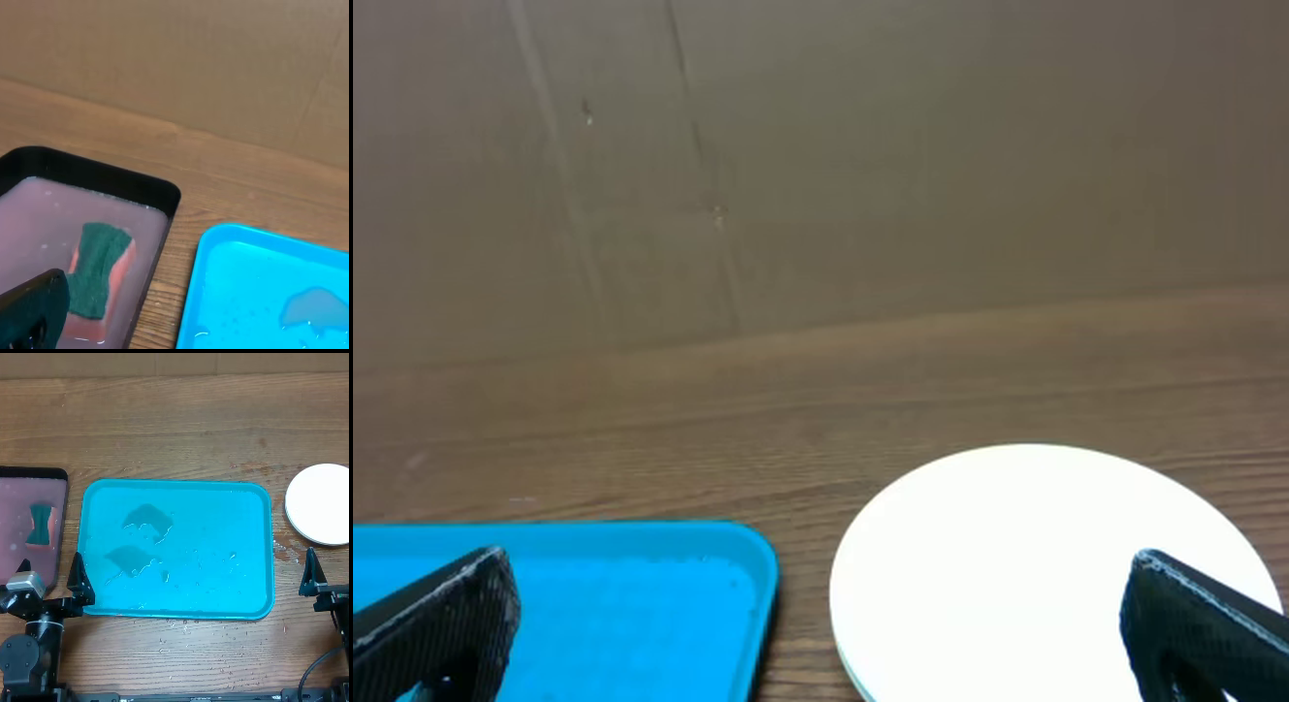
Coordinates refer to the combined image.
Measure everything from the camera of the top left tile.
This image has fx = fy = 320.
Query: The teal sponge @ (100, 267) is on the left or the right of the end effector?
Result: Left
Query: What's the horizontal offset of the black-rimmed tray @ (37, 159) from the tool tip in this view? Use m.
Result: 0.205 m left
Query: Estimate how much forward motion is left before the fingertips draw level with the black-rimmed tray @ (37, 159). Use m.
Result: Roughly 0.250 m
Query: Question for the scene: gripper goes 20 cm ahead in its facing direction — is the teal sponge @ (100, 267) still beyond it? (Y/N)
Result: N
